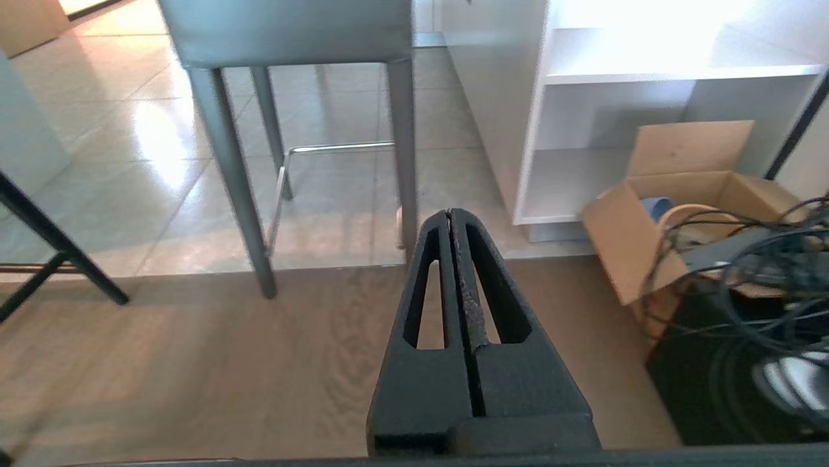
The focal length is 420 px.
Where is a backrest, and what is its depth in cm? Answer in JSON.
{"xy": [231, 33], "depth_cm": 63.6}
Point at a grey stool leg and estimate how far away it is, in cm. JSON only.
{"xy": [205, 78], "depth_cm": 68.5}
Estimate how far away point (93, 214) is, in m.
1.26
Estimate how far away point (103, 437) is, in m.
0.74
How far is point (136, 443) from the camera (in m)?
0.74
